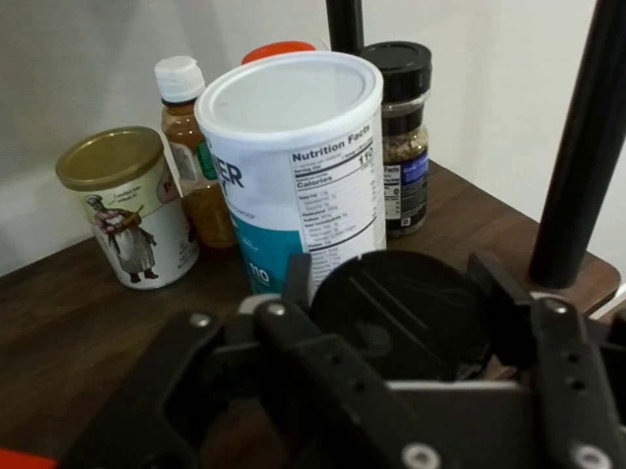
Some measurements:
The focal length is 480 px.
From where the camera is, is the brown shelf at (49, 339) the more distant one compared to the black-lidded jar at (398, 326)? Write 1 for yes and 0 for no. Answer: 1
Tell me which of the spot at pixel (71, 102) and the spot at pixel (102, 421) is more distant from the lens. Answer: the spot at pixel (71, 102)
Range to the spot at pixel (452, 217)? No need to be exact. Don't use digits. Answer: three hundred seventy-nine millimetres
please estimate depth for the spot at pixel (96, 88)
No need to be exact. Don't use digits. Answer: four hundred sixty-three millimetres
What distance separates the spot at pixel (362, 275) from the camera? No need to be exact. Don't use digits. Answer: one hundred fifty-nine millimetres
